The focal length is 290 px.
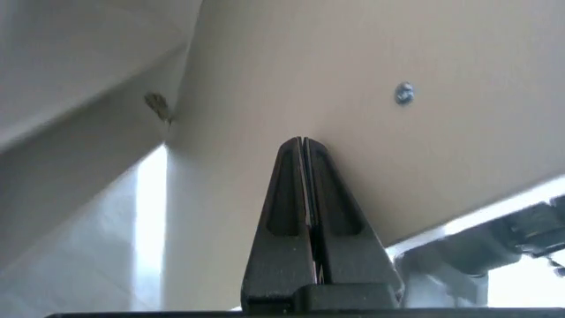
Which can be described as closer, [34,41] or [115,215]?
[34,41]

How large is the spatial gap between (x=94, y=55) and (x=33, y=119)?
0.365 ft

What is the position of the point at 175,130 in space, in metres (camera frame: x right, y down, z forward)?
(-0.195, -0.060, 0.538)

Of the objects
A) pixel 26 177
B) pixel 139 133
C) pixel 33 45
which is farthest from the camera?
pixel 139 133

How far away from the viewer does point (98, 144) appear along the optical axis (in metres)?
0.570

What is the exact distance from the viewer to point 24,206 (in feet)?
1.520

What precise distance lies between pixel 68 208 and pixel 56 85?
0.274m

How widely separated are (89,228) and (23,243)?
155 mm

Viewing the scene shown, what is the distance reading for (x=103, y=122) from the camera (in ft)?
1.943

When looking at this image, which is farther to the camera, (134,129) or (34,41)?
(134,129)

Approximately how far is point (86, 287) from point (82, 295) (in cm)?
1.4

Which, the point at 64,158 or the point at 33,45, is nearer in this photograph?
the point at 33,45

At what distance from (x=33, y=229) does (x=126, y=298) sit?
217 mm

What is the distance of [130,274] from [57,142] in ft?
0.959

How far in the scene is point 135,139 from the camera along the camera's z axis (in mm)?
605

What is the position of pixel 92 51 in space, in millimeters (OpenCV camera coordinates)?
(-228, -134, 349)

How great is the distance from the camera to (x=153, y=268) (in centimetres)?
61.6

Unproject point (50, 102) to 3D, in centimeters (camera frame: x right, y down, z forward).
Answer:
(-23.8, -6.3, 29.8)

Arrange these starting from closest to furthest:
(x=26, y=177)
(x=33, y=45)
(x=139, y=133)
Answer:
(x=33, y=45), (x=26, y=177), (x=139, y=133)

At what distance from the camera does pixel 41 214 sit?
1.544ft

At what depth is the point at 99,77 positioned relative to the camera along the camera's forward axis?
1.113 ft

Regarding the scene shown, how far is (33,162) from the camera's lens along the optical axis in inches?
19.61

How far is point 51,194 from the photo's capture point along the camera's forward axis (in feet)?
1.608
